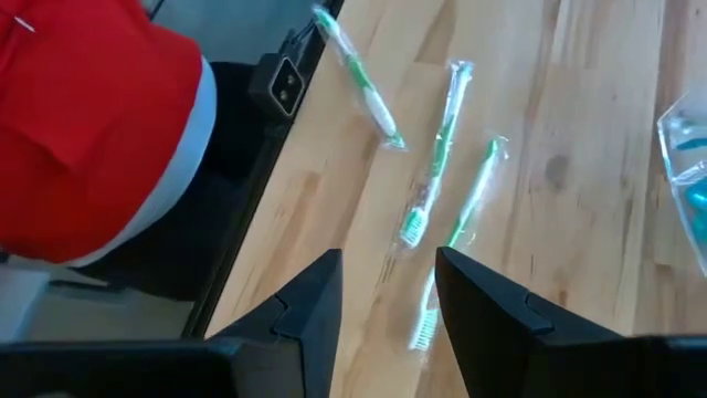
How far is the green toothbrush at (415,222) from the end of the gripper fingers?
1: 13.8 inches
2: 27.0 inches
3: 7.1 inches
3: 7.1 inches
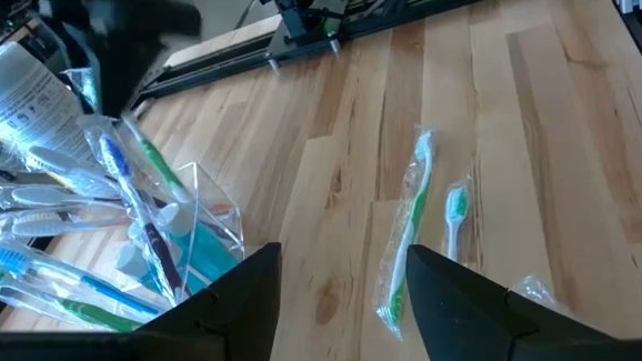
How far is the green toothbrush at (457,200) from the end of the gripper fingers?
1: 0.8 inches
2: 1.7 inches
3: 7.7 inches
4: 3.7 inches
3: 7.7 inches
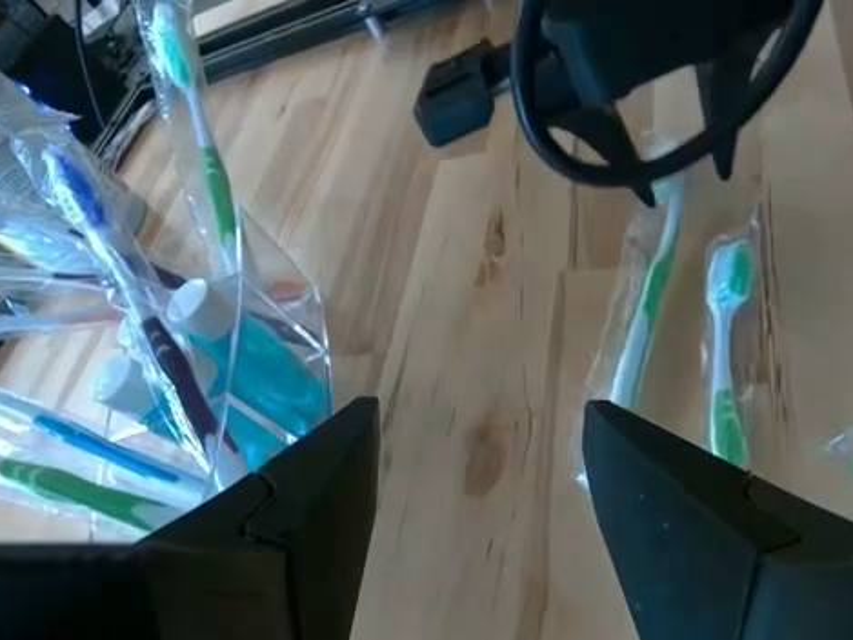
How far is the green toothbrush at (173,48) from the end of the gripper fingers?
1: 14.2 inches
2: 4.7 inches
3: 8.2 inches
3: 8.2 inches
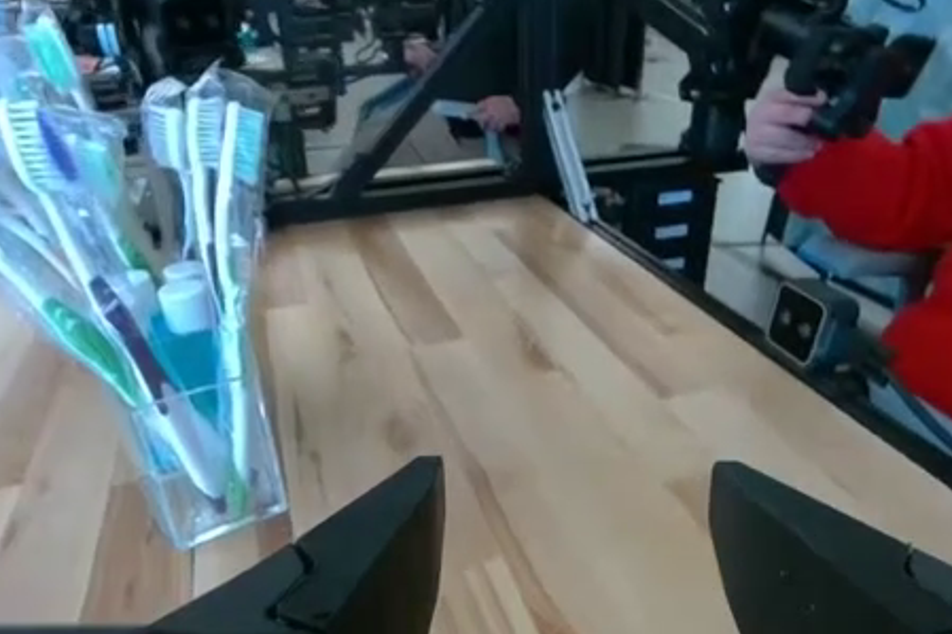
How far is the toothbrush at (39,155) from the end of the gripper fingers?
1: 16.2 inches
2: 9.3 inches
2: 9.3 inches
